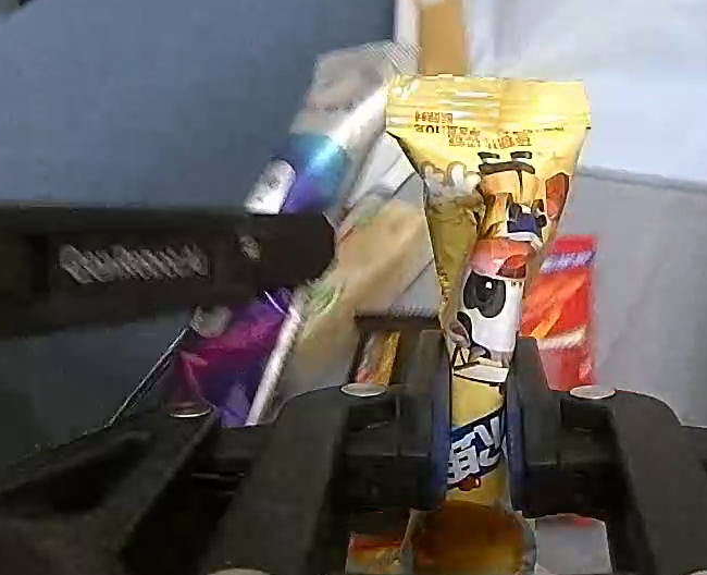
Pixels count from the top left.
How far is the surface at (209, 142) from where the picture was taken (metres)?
0.387 m
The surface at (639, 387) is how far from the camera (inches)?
13.5 in
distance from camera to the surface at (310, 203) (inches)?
8.6 in
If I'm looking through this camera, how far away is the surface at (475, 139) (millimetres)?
133 mm
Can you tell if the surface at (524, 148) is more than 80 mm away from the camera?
yes
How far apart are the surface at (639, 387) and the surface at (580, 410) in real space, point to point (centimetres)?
26.0 cm
